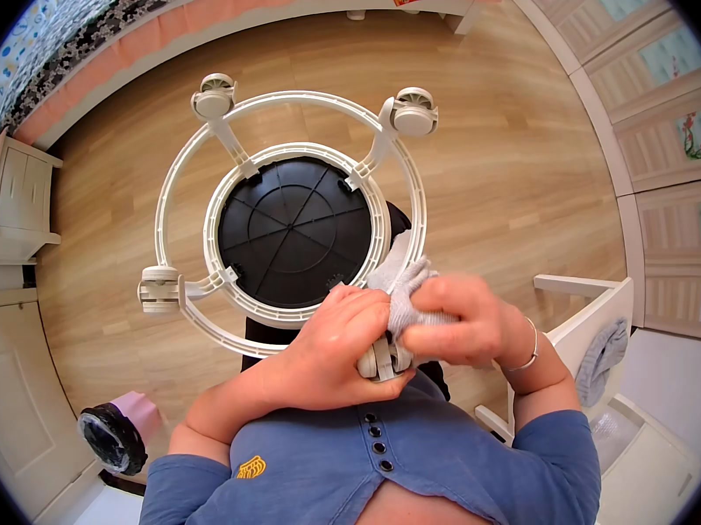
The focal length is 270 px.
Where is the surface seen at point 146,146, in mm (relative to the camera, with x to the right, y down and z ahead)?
(-807, -461, 759)

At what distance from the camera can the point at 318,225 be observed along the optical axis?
1.096 ft

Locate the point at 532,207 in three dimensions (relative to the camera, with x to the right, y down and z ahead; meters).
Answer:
(0.747, -0.229, 0.902)

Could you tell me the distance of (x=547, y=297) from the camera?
95.1 centimetres

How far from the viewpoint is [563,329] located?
43.4 cm

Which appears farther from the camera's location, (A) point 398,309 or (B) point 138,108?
(B) point 138,108

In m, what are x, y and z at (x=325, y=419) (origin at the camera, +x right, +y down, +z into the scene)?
(-0.022, 0.136, 0.205)

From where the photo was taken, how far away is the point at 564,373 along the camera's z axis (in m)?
0.231

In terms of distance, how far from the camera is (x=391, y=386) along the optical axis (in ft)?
0.587

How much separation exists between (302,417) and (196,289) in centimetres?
18.7

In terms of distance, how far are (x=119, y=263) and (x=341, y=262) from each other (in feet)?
3.080

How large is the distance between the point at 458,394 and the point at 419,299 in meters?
1.014

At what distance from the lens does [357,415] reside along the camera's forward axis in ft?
0.687

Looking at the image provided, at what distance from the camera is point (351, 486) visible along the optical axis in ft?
0.440

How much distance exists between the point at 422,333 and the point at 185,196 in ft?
3.760

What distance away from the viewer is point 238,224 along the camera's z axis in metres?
0.332

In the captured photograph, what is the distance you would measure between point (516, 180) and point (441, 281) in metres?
1.015

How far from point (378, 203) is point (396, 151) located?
0.294ft

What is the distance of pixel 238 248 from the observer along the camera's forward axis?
330 millimetres
